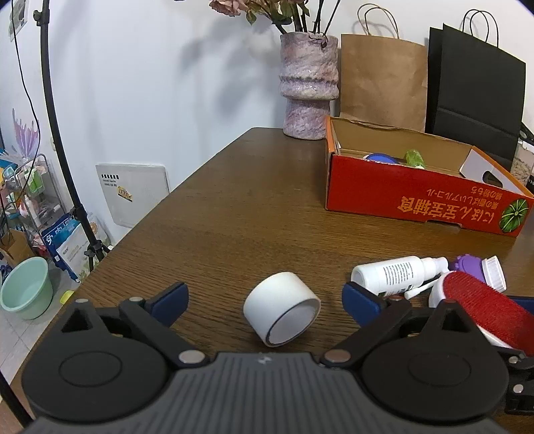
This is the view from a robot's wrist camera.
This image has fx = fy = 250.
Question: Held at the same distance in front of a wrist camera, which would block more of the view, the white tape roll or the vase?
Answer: the vase

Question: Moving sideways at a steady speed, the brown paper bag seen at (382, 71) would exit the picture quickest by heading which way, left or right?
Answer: right

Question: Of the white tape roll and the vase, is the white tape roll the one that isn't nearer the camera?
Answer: no

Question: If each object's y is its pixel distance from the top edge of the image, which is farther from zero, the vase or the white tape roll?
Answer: the white tape roll

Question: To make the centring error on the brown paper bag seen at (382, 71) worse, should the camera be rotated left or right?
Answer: left

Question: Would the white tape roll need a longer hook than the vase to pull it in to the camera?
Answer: no

